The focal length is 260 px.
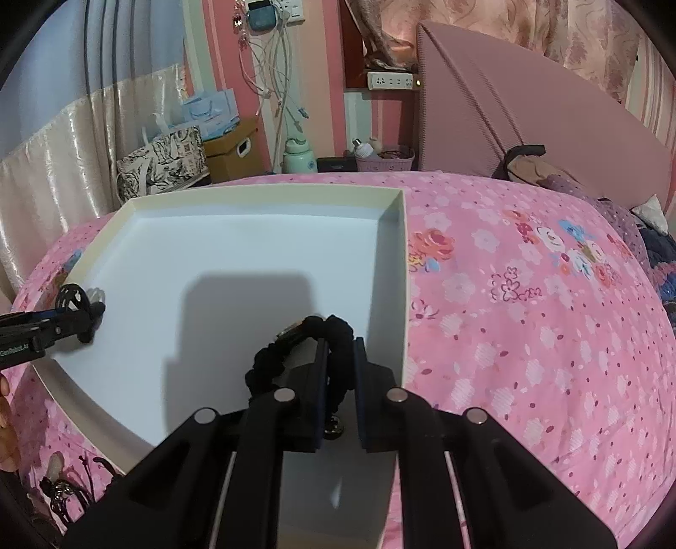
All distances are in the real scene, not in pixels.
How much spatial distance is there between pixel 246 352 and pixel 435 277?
138mm

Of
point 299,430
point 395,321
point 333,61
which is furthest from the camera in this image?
point 333,61

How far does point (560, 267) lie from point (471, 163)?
0.701 metres

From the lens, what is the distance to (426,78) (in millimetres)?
552

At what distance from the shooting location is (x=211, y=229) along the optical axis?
0.758 feet

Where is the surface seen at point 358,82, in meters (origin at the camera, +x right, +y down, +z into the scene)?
(0.066, -0.627, 0.669)

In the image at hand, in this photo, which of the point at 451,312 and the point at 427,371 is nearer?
the point at 427,371

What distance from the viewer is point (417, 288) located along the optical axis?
175mm

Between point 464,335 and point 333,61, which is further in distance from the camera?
point 333,61

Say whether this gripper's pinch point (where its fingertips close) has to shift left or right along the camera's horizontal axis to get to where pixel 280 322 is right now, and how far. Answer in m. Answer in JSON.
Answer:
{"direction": "left", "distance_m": 0.039}

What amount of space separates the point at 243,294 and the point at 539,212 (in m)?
0.305

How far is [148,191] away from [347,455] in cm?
65.5

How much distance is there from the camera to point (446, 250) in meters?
0.192

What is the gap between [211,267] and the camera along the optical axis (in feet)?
0.654

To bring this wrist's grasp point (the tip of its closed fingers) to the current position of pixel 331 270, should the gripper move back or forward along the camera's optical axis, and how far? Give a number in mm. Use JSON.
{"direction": "forward", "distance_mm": 62}

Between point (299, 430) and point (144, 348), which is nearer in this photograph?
point (299, 430)

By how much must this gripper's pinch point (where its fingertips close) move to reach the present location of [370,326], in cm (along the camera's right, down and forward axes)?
(1.9, -0.6, 3.0)

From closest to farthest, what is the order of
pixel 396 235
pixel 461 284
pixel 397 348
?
pixel 397 348 → pixel 461 284 → pixel 396 235

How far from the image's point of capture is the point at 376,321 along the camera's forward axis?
0.160 m

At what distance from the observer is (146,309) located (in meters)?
0.174

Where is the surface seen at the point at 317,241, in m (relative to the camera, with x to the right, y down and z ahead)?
(-0.017, -0.029, 0.210)

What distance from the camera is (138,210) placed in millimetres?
253

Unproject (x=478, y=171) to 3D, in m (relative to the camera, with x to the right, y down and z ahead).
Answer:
(0.469, -0.354, 0.728)

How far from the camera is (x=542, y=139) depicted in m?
0.610

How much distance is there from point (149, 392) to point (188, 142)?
1.895 ft

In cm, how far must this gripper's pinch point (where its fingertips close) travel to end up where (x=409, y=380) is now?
4.5

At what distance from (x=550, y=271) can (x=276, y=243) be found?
23.4 cm
